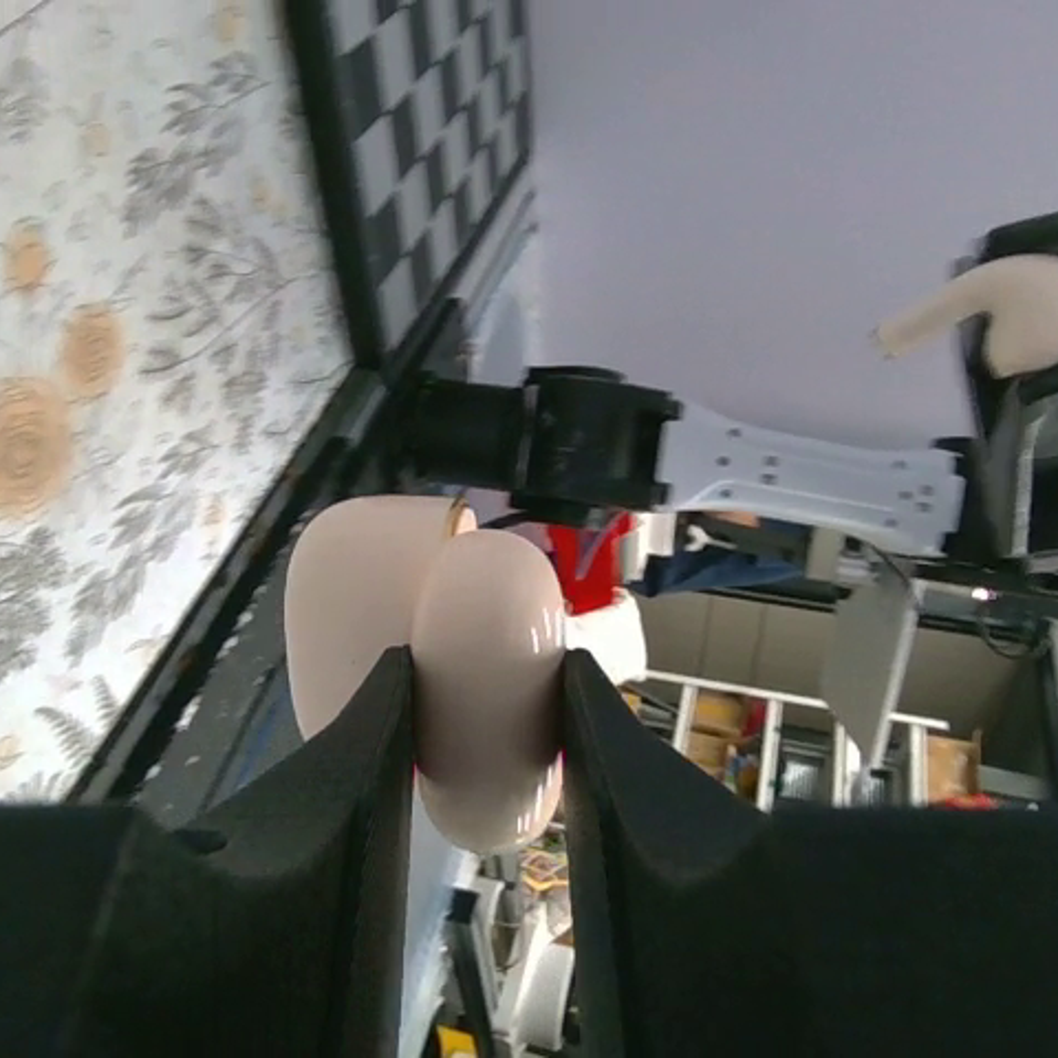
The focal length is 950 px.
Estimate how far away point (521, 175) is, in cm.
68.4
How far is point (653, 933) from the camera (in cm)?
6.2
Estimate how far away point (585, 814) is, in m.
0.102
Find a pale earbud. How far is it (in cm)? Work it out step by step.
Pixel: (1032, 292)
Edge pixels: (976, 267), (1000, 375)
Size in the image = √((1000 − 976)² + (375 − 267)²) = 111 px
Actual size ≈ 1.7 cm
Distance from the camera = focal length × actual size ÷ size in the image = 950 × 1.7 ÷ 111 = 14.5 cm
